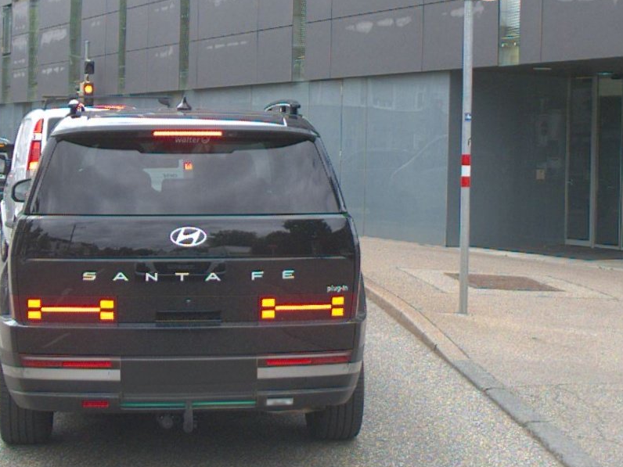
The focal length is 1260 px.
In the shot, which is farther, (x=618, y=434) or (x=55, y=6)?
(x=55, y=6)

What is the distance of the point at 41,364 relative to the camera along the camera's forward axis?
5.81 meters

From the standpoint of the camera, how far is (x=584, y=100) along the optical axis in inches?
867

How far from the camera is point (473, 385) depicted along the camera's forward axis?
837cm

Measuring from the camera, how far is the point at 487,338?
995cm

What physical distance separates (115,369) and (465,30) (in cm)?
1525

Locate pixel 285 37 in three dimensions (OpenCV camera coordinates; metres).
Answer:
(-0.52, -3.76, 25.37)

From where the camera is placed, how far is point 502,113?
21.2 meters

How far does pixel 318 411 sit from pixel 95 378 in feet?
3.49

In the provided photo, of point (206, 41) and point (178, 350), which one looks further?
point (206, 41)

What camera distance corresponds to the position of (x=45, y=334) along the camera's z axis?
573cm

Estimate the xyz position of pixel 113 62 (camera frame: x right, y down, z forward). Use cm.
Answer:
(-532, -437, 3364)

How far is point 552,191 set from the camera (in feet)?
71.7

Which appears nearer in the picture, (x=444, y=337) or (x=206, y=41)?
(x=444, y=337)

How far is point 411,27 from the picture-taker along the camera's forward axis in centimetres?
2151

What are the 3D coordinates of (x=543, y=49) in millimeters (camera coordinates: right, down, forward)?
(3384, -2566, 18556)

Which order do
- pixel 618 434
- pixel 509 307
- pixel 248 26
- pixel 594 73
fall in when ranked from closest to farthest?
pixel 618 434 → pixel 509 307 → pixel 594 73 → pixel 248 26

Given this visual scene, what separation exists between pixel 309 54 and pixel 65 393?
62.8ft

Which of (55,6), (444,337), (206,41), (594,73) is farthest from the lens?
(55,6)

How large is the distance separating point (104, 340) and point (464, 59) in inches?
596

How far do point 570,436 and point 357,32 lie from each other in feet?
54.9

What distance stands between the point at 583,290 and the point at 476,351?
4.32m

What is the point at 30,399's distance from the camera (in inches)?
233
